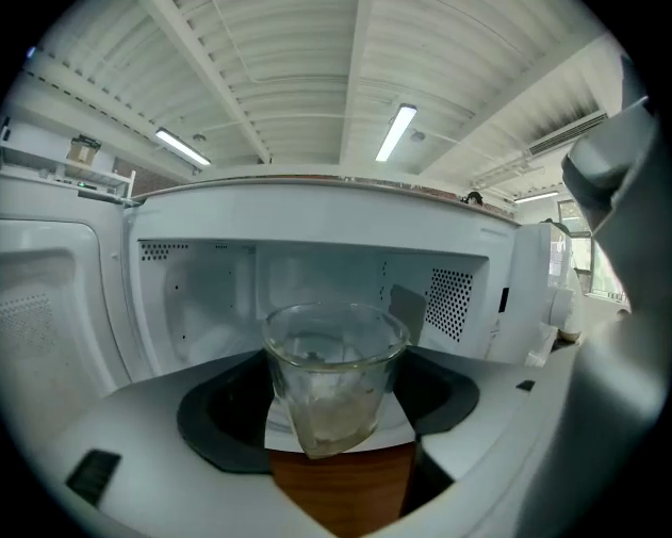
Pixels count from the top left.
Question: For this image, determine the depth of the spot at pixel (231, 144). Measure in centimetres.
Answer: 227.2 centimetres

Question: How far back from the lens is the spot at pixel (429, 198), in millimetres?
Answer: 100 millimetres

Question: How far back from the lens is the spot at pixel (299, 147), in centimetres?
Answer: 265.6 centimetres

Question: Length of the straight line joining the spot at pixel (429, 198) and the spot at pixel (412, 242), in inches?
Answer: 1.4 inches

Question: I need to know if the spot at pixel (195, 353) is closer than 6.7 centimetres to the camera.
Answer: no

